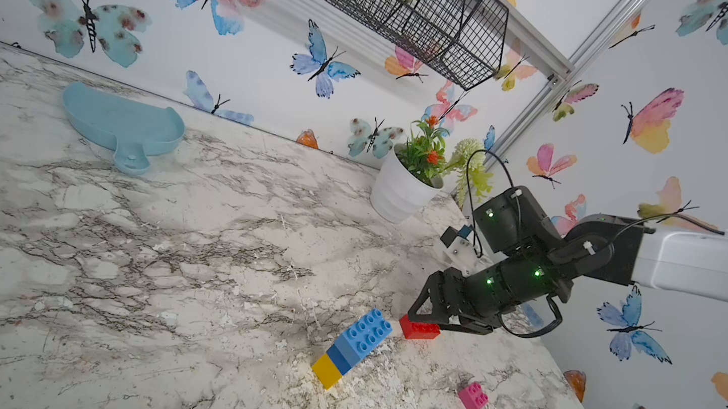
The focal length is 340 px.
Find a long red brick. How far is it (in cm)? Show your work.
Pixel: (418, 327)
Endpoints: (400, 325), (437, 336)
Apparent size = √((437 − 400)² + (336 − 325)²) = 39 px
Real size ≈ 6.3 cm
Distance = focal length × real size ÷ apparent size = 340 × 6.3 ÷ 39 = 54.9 cm
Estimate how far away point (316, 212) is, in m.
0.603
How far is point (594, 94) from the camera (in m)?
0.808
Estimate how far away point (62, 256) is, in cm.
34.1
